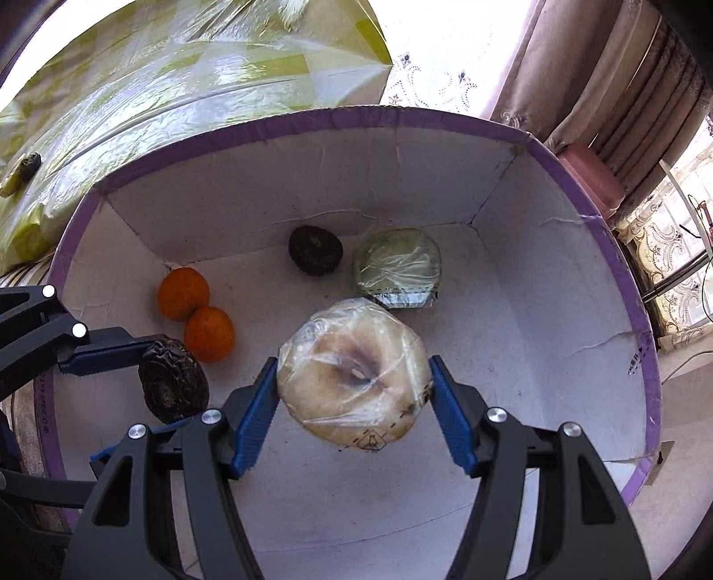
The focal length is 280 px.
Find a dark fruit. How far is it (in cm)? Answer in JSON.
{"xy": [315, 248], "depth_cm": 19.5}
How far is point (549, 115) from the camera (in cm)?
57.1
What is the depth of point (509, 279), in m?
0.212
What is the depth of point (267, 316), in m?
0.194
